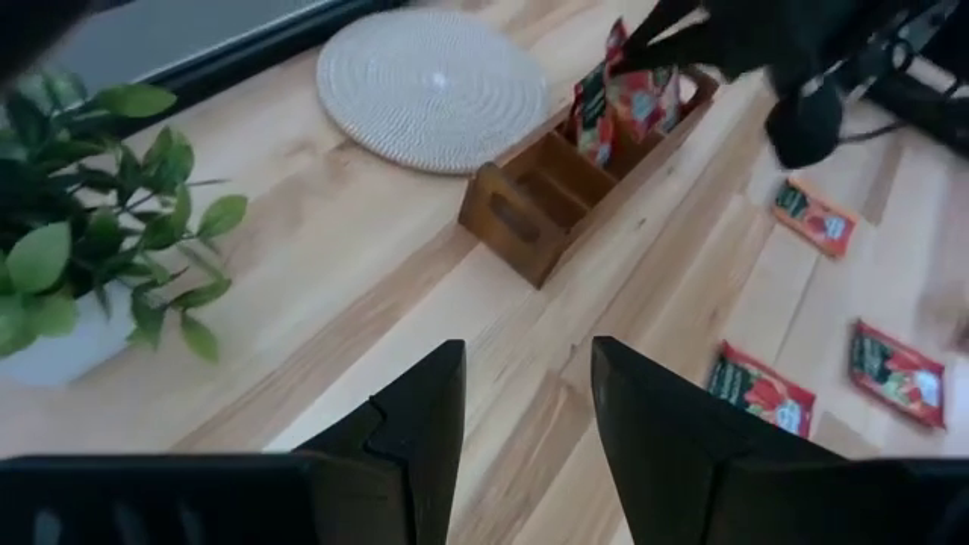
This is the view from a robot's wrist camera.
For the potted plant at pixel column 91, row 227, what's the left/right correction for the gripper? 17.6 cm left
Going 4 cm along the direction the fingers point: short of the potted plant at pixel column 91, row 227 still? yes
